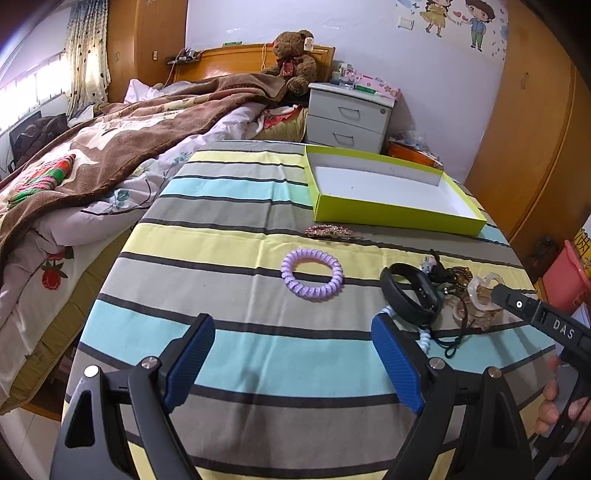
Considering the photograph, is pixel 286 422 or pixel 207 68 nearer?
pixel 286 422

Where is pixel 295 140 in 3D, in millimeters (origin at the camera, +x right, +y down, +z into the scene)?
(17, -551, 1010)

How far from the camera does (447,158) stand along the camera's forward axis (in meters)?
1.148

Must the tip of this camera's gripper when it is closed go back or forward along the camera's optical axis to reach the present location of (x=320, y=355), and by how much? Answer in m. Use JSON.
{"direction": "forward", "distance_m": 0.019}

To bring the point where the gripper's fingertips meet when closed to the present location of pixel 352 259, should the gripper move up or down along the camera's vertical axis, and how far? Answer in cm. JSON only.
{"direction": "up", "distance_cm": 3.0}

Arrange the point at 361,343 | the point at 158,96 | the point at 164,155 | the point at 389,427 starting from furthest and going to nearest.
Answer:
1. the point at 158,96
2. the point at 164,155
3. the point at 361,343
4. the point at 389,427

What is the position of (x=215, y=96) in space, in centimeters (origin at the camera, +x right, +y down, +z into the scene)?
(-36.3, -74.2, 84.0)

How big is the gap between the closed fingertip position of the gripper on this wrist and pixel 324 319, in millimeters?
49

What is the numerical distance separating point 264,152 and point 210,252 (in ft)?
0.791

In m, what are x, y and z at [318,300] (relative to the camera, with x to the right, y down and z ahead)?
(0.021, 0.038, 0.181)

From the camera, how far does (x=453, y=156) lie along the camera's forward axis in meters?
1.113

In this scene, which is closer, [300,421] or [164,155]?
[300,421]

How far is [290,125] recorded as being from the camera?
0.946m

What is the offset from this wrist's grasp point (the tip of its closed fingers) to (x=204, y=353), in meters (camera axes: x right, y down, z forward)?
(-0.042, 0.013, -0.034)

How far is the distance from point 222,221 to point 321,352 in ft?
0.541

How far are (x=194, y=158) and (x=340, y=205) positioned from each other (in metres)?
0.269

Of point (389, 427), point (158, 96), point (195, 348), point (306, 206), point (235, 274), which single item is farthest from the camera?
point (158, 96)

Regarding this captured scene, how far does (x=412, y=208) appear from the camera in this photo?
238 mm

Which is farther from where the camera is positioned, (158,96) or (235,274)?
(158,96)

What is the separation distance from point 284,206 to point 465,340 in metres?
0.244

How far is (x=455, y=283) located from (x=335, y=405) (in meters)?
0.163

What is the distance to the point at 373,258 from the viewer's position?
0.219 meters

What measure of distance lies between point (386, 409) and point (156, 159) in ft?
2.043

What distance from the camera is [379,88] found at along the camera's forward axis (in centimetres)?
94.9

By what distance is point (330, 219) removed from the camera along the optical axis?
0.812ft

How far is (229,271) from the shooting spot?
0.191 m

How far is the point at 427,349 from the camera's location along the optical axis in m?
0.153
